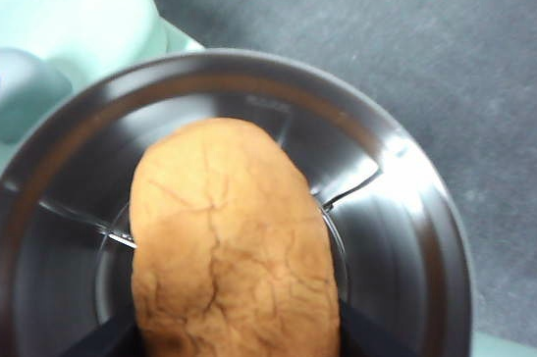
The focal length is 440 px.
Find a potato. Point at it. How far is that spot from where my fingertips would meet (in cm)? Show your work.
Where the fingertips would meet: at (239, 310), depth: about 12.3 cm
Potato: at (233, 275), depth: about 9.2 cm
Ahead = object depth - fingertip depth = 9.2 - 12.3 = -3.1 cm
Right of the fingertips: about -0.1 cm
Down from the fingertips: about -1.5 cm
Straight-line distance = sqrt(ahead^2 + right^2 + down^2) = sqrt((-3.1)^2 + (-0.1)^2 + (-1.5)^2) = 3.4 cm
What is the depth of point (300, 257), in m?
0.096
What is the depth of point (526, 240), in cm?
28.1
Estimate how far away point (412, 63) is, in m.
0.295
